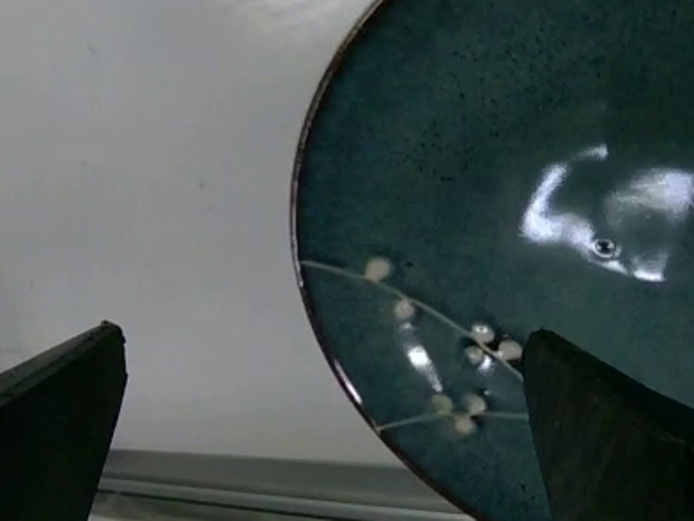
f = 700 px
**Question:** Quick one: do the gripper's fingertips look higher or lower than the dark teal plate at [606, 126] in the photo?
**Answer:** lower

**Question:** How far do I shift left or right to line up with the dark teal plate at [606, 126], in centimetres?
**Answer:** right: 7.0

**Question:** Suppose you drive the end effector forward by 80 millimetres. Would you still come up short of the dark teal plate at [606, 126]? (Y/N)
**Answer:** N

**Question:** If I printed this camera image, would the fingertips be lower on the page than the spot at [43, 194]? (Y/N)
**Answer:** Y

